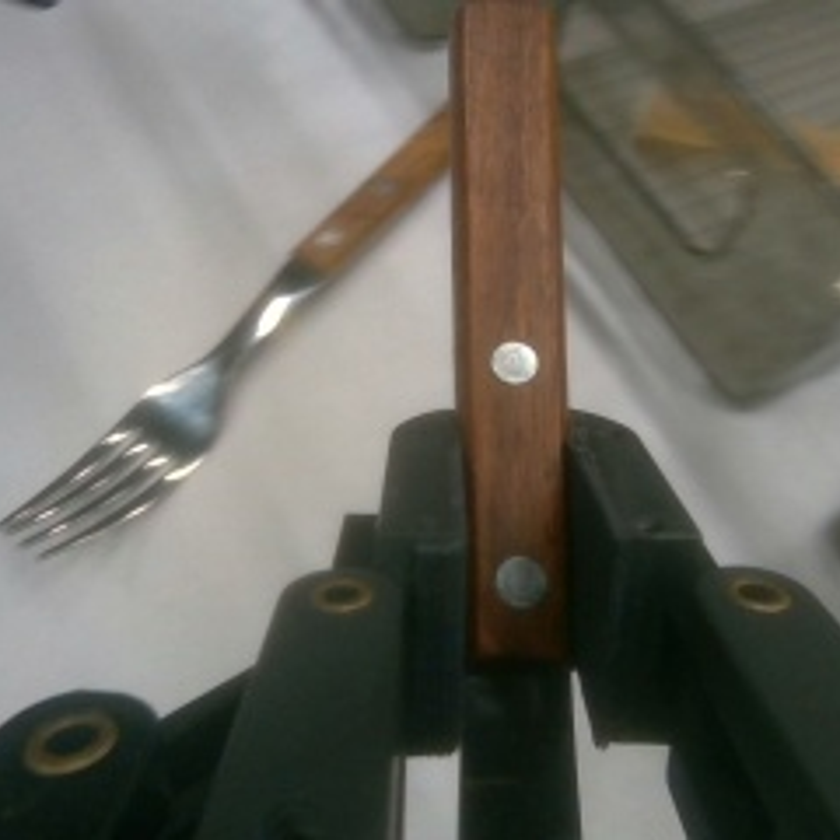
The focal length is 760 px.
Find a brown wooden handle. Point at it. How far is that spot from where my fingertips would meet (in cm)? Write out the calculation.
Where the fingertips would meet: at (500, 464), depth ≈ 11.2 cm
Brown wooden handle: at (509, 299), depth ≈ 9.3 cm
Forward = object depth - fingertip depth = 9.3 - 11.2 = -1.9 cm
Right of the fingertips ≈ 0.0 cm
Down from the fingertips ≈ -2.1 cm
Distance = √(forward² + right² + down²) = √((-1.9)² + 0.0² + (-2.1)²) = 2.8 cm
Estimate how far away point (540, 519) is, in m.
0.088
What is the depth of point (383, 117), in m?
0.263
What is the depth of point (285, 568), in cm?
19.0
